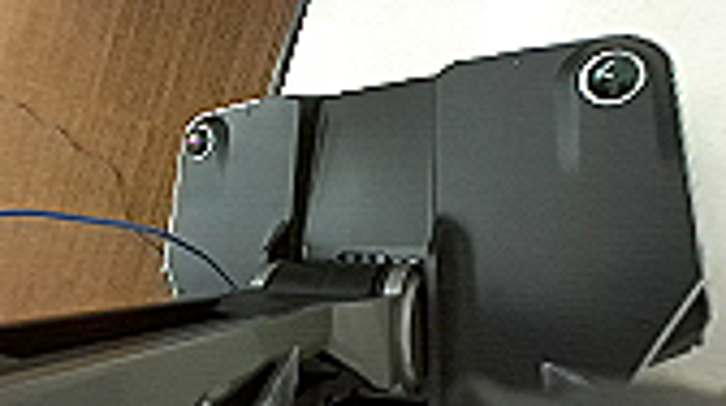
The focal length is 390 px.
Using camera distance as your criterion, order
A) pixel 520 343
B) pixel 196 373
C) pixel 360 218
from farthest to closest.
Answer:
pixel 360 218 > pixel 520 343 > pixel 196 373

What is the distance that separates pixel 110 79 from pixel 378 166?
0.914m

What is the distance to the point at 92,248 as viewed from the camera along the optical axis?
1000mm

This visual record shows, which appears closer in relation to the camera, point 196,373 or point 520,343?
point 196,373

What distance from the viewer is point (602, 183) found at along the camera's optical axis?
36.9 cm

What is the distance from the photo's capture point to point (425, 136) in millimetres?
482

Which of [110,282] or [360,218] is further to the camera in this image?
[110,282]

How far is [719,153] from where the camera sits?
22.45 inches

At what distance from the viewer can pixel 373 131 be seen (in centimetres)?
52.2

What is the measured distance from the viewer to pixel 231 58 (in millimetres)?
937

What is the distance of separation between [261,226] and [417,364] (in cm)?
28.8

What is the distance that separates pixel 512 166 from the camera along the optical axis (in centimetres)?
40.3

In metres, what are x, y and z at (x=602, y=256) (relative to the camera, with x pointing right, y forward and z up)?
(0.223, 0.361, -0.050)

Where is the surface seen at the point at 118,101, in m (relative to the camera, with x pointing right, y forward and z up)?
(-0.644, 1.034, 0.270)

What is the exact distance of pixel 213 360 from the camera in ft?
0.598

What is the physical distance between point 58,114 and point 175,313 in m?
1.099

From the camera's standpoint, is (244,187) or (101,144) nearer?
(244,187)

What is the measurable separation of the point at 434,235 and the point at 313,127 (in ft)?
0.847

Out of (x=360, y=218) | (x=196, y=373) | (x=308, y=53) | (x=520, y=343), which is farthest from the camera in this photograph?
(x=308, y=53)

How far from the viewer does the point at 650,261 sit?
341 mm

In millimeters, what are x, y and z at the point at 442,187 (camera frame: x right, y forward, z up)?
(87, 421, 16)

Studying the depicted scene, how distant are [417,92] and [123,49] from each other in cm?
91.7

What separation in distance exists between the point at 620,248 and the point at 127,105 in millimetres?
1130
